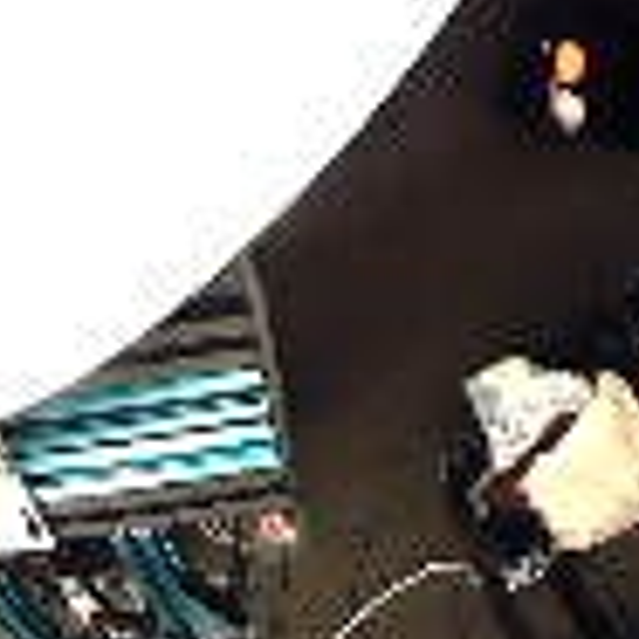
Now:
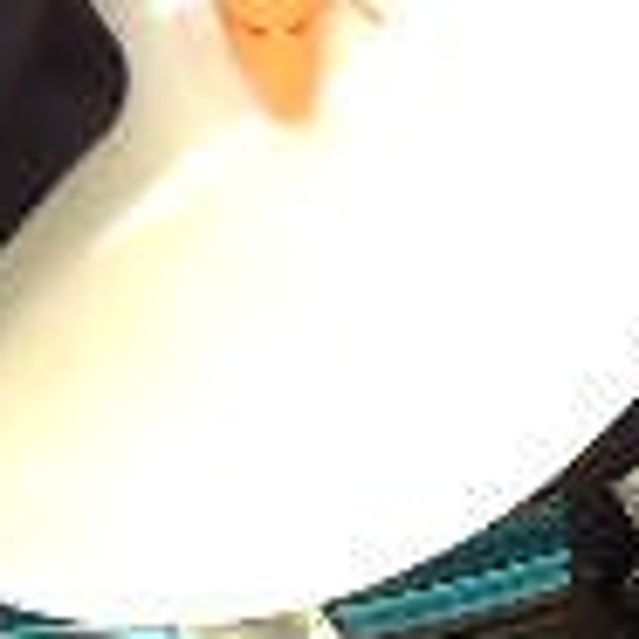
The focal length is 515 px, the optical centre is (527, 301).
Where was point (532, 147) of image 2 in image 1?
out of view
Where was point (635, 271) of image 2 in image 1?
[271, 37]
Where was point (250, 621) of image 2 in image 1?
out of view
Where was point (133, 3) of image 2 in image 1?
out of view
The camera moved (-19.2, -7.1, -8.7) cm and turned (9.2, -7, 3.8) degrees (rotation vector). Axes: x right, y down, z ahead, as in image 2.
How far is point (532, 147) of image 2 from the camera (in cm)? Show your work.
Match in image 1: out of view, so can't triangulate
Depth ≈ 32.5 cm
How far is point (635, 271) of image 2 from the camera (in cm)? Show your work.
Match in image 1: (271, 37)
Lens distortion: too large to triangulate
Depth ≈ 36.5 cm
